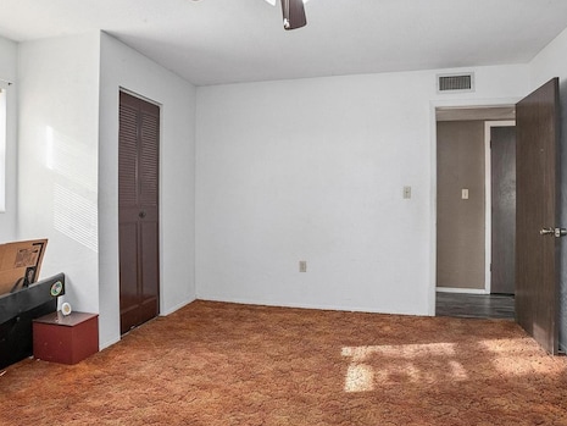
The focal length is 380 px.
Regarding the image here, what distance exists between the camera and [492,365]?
263 cm

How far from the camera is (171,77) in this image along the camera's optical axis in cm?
388

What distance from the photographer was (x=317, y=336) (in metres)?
3.25

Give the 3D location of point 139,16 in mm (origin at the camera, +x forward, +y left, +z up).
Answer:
(2667, 999, 1373)

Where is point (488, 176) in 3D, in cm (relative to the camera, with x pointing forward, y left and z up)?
(457, -253, 46)

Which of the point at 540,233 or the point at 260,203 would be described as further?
the point at 260,203

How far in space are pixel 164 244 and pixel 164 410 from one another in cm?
198

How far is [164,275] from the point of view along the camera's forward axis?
12.9 feet

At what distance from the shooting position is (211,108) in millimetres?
4325

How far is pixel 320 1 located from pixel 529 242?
2.54m

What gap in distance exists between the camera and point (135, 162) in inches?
139

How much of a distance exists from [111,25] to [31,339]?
2.37 m

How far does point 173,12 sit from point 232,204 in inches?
83.5

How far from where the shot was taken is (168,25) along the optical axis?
2.80m

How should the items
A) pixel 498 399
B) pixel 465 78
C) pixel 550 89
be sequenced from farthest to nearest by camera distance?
pixel 465 78 → pixel 550 89 → pixel 498 399

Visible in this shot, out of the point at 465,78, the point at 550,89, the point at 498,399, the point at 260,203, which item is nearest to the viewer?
the point at 498,399

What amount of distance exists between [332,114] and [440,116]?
1.43 metres

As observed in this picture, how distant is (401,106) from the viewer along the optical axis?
373cm

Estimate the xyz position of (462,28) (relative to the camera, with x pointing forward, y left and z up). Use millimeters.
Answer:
(2736, -1342, 1378)

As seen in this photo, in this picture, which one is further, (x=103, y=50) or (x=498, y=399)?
(x=103, y=50)

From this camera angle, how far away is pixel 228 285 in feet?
14.3

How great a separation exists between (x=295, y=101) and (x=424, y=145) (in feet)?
4.66

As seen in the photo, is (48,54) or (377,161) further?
(377,161)
